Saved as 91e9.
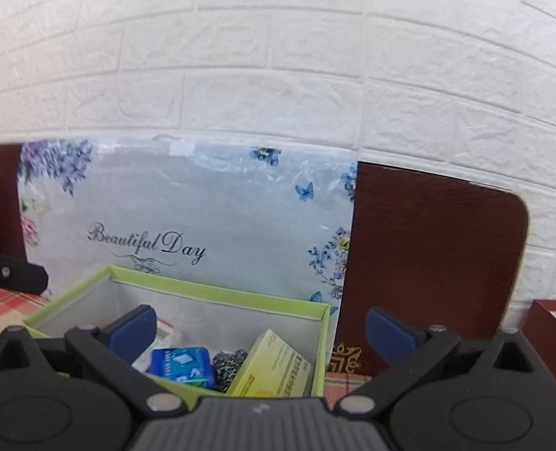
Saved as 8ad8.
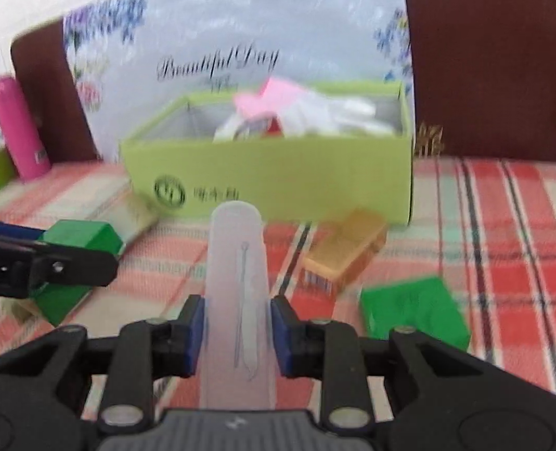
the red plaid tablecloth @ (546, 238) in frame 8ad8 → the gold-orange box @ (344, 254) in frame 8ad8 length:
19.5 cm.
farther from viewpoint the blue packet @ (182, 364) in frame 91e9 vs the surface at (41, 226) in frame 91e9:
The surface at (41, 226) in frame 91e9.
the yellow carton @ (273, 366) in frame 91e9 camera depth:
30.7 cm.
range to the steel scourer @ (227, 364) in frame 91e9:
31.0 cm.
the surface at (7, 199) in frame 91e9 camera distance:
41.7 cm.
